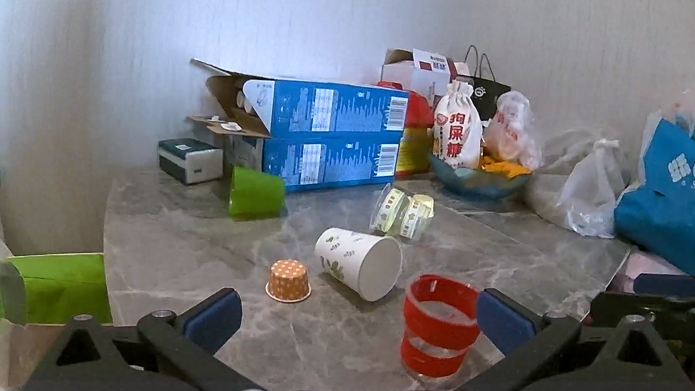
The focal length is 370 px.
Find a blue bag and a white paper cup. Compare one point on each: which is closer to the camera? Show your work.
Blue bag: at (668, 224), depth: about 51.1 cm
White paper cup: at (364, 262), depth: about 35.3 cm
Compare the depths: 35.3 < 51.1
Closer: white paper cup
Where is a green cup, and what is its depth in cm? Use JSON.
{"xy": [256, 195], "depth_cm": 53.0}
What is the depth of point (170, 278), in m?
0.365
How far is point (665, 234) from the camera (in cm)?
52.3
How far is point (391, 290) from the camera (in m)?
0.405
